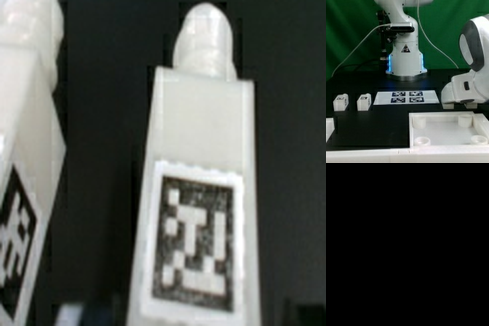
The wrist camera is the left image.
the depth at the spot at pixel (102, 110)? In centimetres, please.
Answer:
Maybe 13.1 cm.
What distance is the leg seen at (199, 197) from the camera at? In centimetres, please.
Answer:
Its depth is about 8.1 cm.
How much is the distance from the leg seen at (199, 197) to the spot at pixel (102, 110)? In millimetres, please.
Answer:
Roughly 63 mm.
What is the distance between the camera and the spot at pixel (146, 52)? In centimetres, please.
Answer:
It's roughly 14.1 cm from the lens.
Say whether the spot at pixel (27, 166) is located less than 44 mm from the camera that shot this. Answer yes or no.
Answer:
No
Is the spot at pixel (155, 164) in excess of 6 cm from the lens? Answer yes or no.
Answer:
Yes
